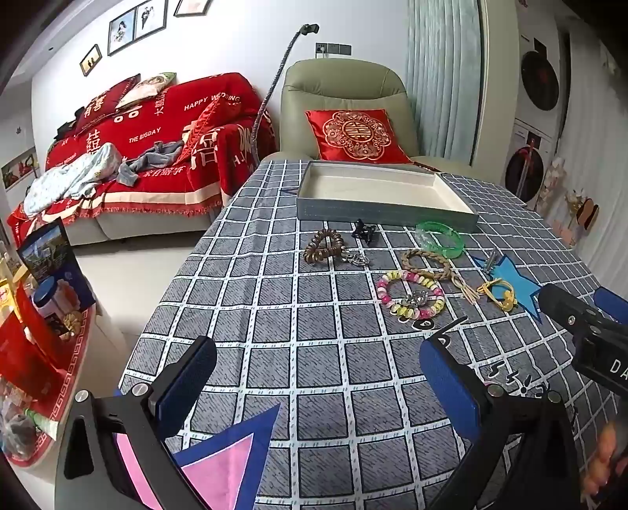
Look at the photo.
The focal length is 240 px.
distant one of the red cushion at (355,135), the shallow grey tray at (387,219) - the red cushion
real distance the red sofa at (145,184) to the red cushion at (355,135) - 102 cm
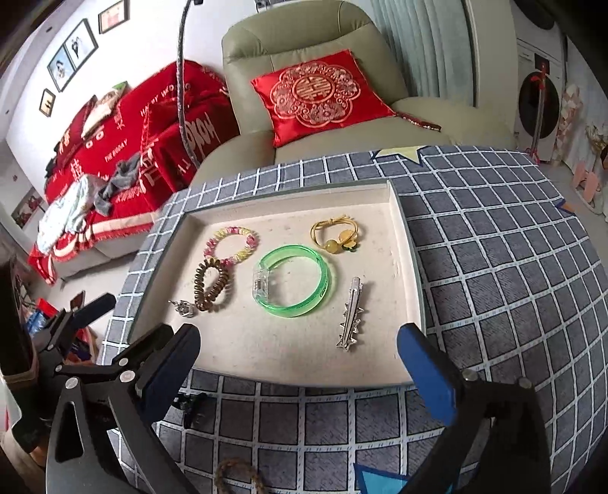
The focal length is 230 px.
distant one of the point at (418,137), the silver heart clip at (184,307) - the point at (418,137)
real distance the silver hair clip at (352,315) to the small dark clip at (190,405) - 17 cm
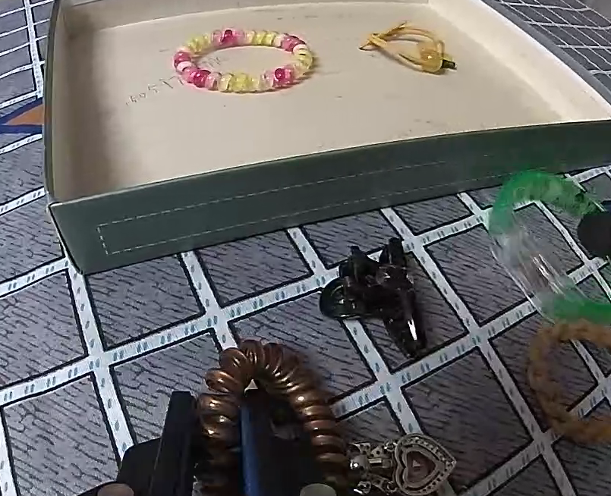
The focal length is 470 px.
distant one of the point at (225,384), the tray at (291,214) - the tray at (291,214)
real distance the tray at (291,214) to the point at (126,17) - 21 cm
